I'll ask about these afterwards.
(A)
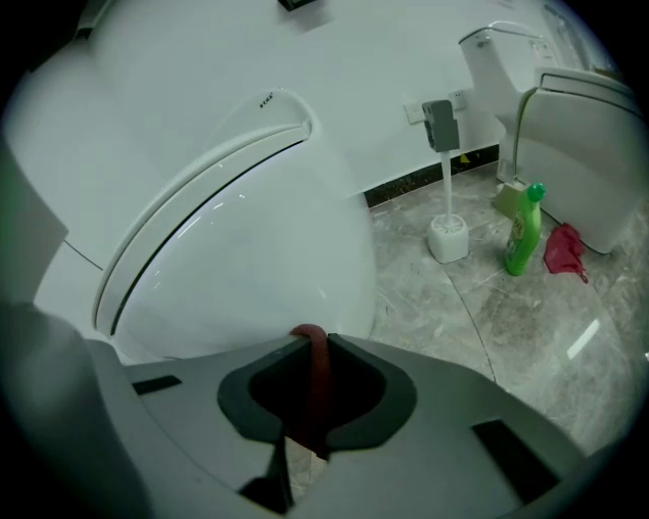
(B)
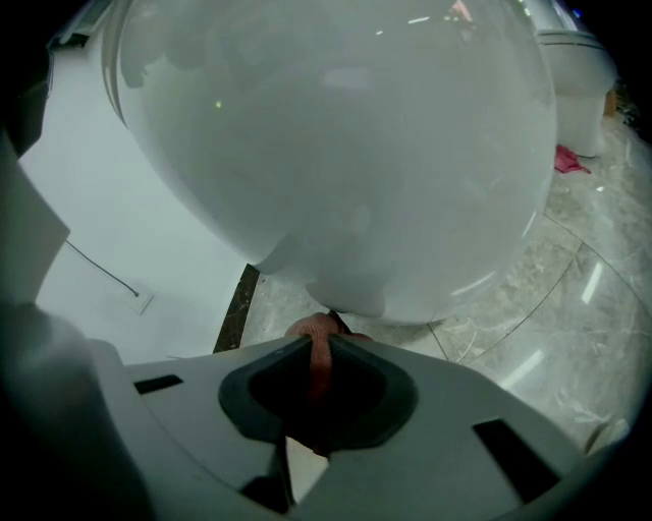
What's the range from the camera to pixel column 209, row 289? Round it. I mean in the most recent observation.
54 cm.

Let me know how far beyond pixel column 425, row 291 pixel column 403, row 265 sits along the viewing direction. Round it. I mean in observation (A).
9 cm.

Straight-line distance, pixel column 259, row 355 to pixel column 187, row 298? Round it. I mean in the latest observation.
61 cm.

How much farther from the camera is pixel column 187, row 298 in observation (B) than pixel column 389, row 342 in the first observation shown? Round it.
11 cm.

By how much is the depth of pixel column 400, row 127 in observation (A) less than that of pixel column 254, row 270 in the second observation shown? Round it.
32 cm.

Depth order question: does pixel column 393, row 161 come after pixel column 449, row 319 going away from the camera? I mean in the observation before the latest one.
Yes.

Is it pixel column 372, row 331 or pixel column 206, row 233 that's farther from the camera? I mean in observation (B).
Pixel column 206, row 233.

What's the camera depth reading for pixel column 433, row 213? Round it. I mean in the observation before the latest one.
52 cm.

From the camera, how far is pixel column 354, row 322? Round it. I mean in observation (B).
32 cm.

